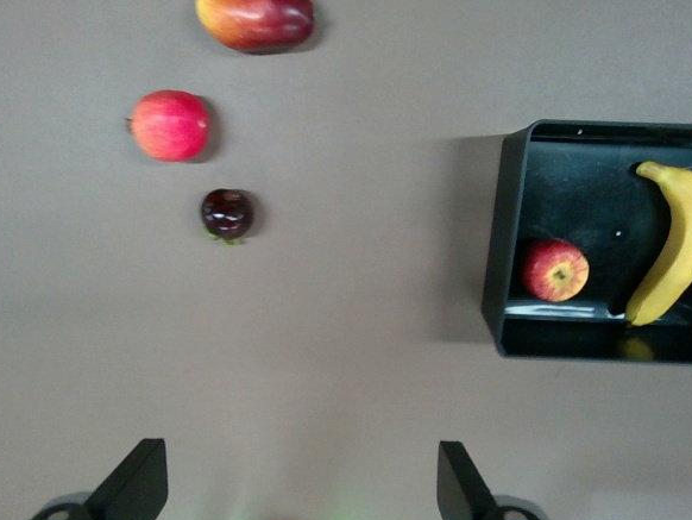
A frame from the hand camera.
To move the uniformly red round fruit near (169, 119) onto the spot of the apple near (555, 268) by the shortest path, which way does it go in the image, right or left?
Right.
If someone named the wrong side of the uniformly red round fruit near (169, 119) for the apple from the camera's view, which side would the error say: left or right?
Left.
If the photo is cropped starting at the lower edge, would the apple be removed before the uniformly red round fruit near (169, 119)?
Yes.
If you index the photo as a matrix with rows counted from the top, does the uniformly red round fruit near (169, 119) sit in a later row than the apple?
No.
